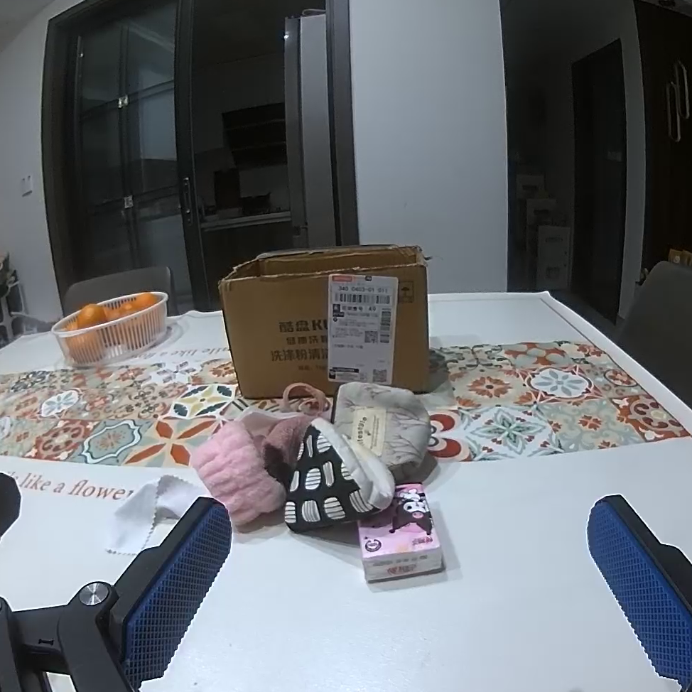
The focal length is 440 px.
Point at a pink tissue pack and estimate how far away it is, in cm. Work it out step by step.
Position in the image: (399, 541)
Edge pixels: (359, 538), (433, 525)
Size in the image = sqrt((433 - 359)^2 + (538 - 525)^2) = 75 px
Actual size ≈ 5.0 cm
Depth = focal length * actual size / size in the image = 440 * 5.0 / 75 = 29.3 cm
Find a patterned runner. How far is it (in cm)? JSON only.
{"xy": [561, 396], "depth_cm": 49.8}
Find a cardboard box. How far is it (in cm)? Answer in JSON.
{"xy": [277, 297], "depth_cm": 46.0}
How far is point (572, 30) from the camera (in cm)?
245.1
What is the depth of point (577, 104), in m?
2.981
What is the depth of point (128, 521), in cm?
30.0
